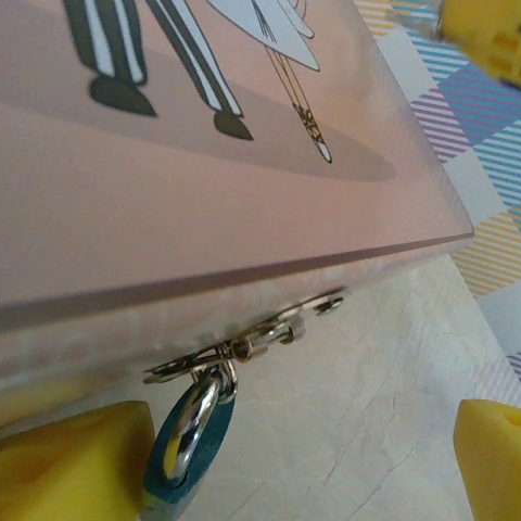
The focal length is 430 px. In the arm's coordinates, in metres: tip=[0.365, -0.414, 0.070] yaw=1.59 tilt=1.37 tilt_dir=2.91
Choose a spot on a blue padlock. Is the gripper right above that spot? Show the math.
Blue padlock: at (185, 472)
Spot straight below the gripper: (165, 474)
Error right in the image ≈ -0.023 m (measured in the arm's xy plane; from this camera angle, the point appears right of the landing spot)
Error up in the image ≈ -0.014 m
Image right, in the arm's axes = (cos(yaw), sin(yaw)) = (cos(1.59), sin(1.59)) = (-0.019, 1.000)
Image up, in the arm's axes = (-sin(yaw), cos(yaw)) = (-1.000, -0.019)
Move = error right · image right + error up · image up = -0.023 · (-0.019, 1.000) + (-0.014) · (-1.000, -0.019) = (0.014, -0.023) m
Target = tip + move = (0.365, -0.414) + (0.014, -0.023) = (0.379, -0.437) m
Length of the move = √(0.014² + (-0.023)²) = 0.027 m
Lined up (within 0.02 m)? 0.027 ≥ 0.02, so no
